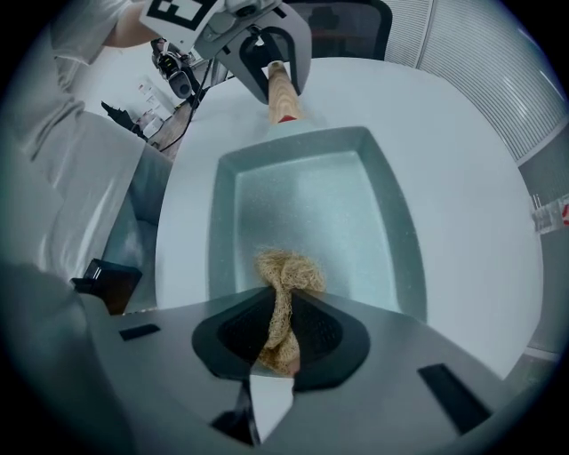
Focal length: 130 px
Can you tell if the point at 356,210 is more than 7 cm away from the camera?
Yep.
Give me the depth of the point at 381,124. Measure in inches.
5.7 in.
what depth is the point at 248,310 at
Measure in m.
0.070 m.
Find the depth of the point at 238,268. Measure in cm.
12.8 cm.
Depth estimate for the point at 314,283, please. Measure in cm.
10.9 cm.
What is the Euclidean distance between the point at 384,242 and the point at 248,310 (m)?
0.122 m.
